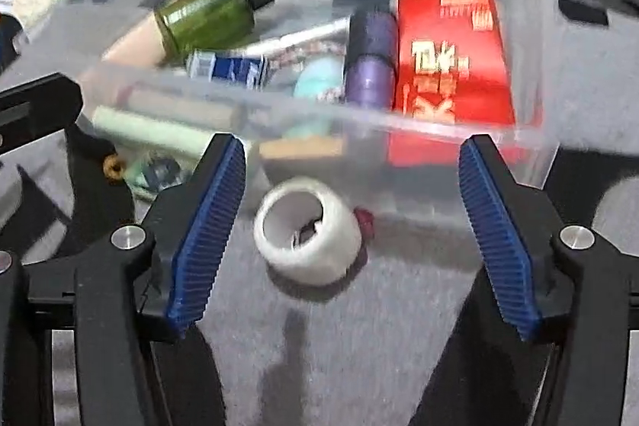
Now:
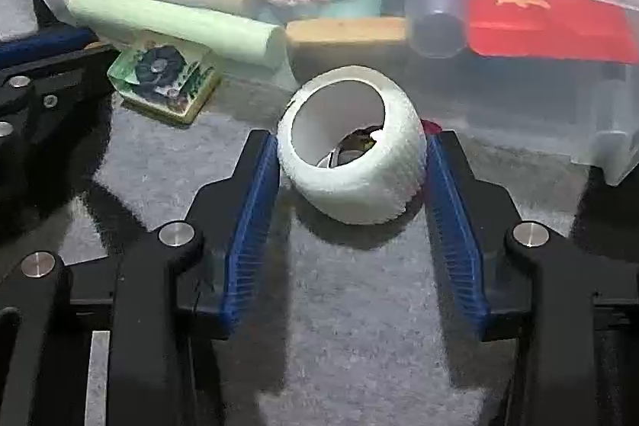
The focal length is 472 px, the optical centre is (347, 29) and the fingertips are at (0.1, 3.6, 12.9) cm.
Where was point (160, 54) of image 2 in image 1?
[162, 162]
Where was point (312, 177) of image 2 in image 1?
[277, 255]
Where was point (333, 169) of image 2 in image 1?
[290, 250]
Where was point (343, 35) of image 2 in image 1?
[302, 150]
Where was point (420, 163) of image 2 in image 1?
[354, 239]
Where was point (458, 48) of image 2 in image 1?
[381, 160]
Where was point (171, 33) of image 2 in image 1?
[173, 147]
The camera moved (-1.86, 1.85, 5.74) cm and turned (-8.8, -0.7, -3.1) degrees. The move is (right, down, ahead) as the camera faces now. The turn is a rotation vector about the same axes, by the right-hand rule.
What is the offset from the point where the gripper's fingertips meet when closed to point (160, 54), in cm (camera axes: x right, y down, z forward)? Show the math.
Same point in image 1: (162, 162)
Lens distortion: too large to triangulate
Depth by eye ≈ 16.3 cm
Right of the camera ≈ -6.8 cm
Down from the camera ≈ 0.9 cm
Offset = (right, down, depth) - fingertips = (-6.8, 0.9, 16.3) - (0.1, 3.6, 12.9) = (-6.9, -2.7, 3.4) cm
Between the fingers? no
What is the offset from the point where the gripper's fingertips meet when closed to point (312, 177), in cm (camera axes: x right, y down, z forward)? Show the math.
Same point in image 1: (277, 255)
Lens distortion: too large to triangulate
Depth by eye ≈ 11.1 cm
Right of the camera = (x - centre x) × depth / focal length = (312 - 347) × 11.1 / 472 = -0.8 cm
Down from the camera = (y - centre y) × depth / focal length = (177 - 29) × 11.1 / 472 = 3.5 cm
Offset = (right, down, depth) - fingertips = (-0.8, 3.5, 11.1) - (0.1, 3.6, 12.9) = (-0.9, -0.1, -1.8) cm
Between the fingers? yes
